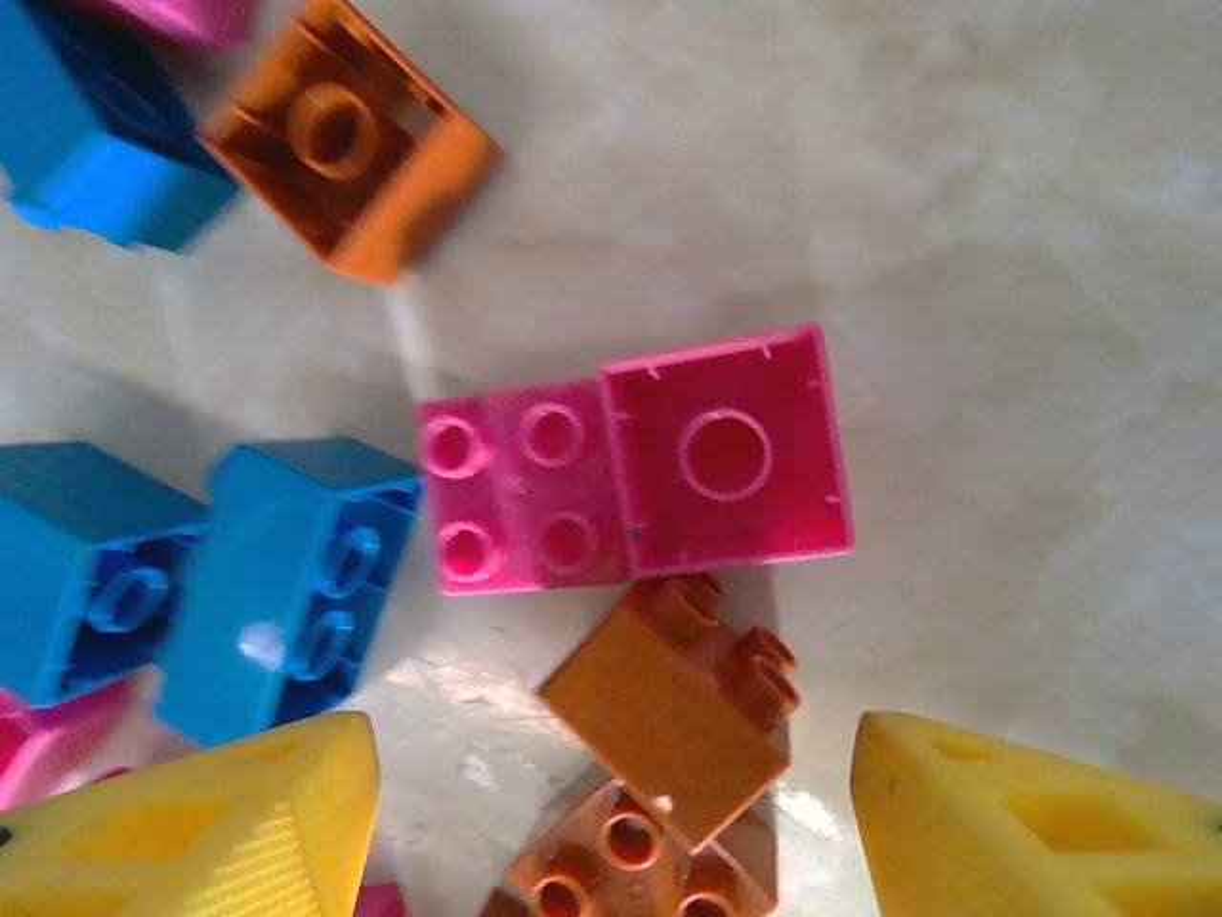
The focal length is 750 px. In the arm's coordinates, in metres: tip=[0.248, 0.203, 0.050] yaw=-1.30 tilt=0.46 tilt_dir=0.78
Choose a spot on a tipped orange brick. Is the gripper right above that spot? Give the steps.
Tipped orange brick: pixel (669, 709)
Going straight down, the gripper lands at: (631, 722)
Gap right in the picture ≈ 0.006 m
Gap up in the picture ≈ 0.003 m
Picture right, in the arm's axes = (cos(yaw), sin(yaw)) = (cos(-1.30), sin(-1.30)) = (0.267, -0.964)
Picture up, in the arm's axes = (-sin(yaw), cos(yaw)) = (0.964, 0.267)
Move = gap right × picture right + gap up × picture up = 0.006 × (0.267, -0.964) + 0.003 × (0.964, 0.267) = (0.004, -0.005) m
New position = tip + move = (0.248, 0.203) + (0.004, -0.005) = (0.252, 0.198) m
Distance to move = √(0.004² + (-0.005)²) = 0.006 m
Lined up (within 0.02 m)? 0.006 < 0.02, so yes
